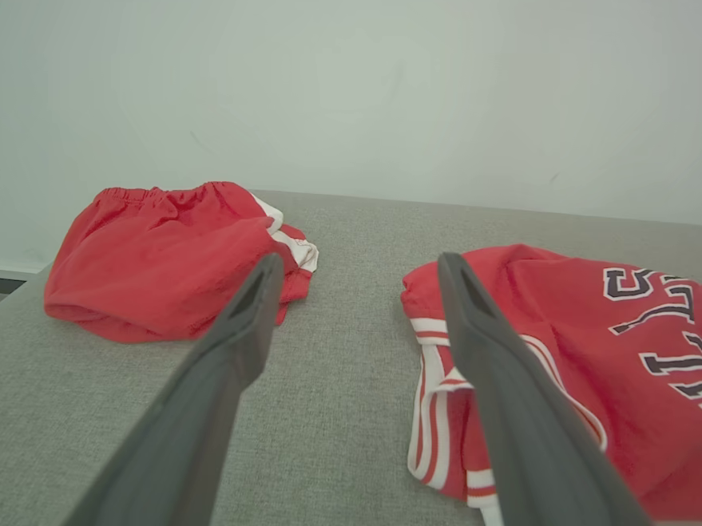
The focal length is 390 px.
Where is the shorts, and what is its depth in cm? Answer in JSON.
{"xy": [156, 259], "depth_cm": 27.8}
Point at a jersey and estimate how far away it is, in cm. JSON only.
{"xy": [683, 350], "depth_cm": 20.7}
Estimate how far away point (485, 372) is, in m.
0.078
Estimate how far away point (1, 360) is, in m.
0.245
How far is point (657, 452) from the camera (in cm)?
16.4
